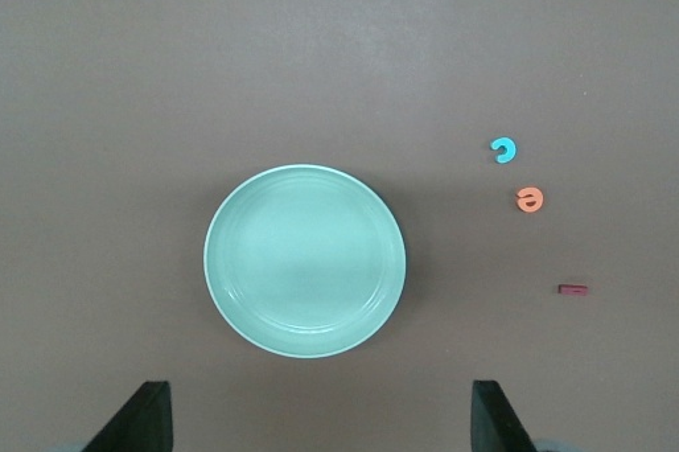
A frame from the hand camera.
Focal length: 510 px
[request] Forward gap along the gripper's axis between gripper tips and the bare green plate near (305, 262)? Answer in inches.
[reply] 14.0 inches
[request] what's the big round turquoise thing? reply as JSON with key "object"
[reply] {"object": "plate"}
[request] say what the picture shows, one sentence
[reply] A top-down view of an empty light green plate on a grey-brown surface, with three small colored pieces off to its right and two dark gripper fingers at the bottom edge.
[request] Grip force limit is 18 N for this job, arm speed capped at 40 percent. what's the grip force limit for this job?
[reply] The grip force limit is 18 N.
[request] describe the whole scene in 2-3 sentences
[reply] An empty mint green plate sits on a plain grey-brown surface, left of three small pieces: a blue curved one, an orange one shaped like a letter, and a dark red bar-like one. Two dark gripper fingers poke in from the bottom edge. The rest of the surface is clear.
